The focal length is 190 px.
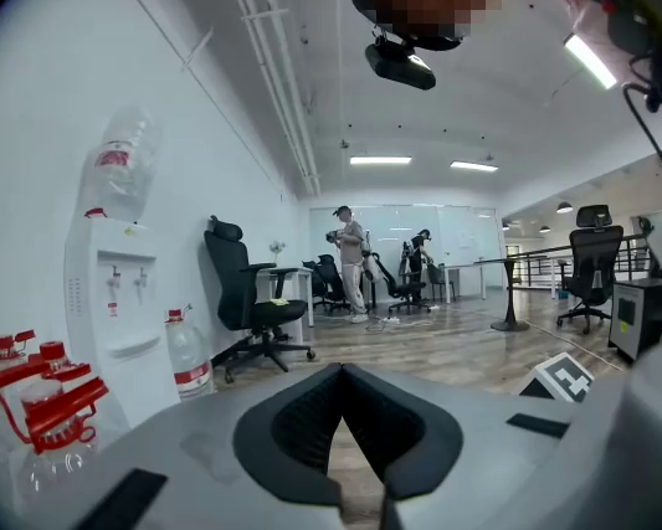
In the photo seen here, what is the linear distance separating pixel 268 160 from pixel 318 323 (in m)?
2.469

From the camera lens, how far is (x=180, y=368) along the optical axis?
624 mm

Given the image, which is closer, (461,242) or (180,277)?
(180,277)

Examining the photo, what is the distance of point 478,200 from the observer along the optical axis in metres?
4.139

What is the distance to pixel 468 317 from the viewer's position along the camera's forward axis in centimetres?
204.7

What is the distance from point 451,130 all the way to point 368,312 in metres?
4.236

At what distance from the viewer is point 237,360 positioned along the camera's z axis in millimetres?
1077

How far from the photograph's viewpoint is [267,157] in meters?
2.503

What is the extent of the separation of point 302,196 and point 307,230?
2.828ft

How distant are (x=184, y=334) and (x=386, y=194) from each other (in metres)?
4.623

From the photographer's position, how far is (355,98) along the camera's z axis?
2653mm

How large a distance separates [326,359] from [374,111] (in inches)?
158.95

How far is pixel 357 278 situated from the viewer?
97.29 inches

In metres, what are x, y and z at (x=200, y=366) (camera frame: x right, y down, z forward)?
(-0.607, 0.465, 0.702)

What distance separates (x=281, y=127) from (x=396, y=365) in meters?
3.902

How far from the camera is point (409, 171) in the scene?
14.089 ft

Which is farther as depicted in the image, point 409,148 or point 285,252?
point 409,148

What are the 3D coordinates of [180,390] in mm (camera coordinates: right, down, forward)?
(-659, 537, 593)

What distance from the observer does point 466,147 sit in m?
3.260

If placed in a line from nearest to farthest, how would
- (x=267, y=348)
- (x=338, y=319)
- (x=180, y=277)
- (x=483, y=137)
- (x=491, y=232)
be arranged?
(x=180, y=277) < (x=267, y=348) < (x=338, y=319) < (x=483, y=137) < (x=491, y=232)

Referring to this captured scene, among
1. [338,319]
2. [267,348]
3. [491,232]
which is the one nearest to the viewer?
[267,348]

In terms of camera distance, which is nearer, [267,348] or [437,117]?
[267,348]

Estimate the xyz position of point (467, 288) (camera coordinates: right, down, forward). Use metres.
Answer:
(3.383, 0.565, 4.000)
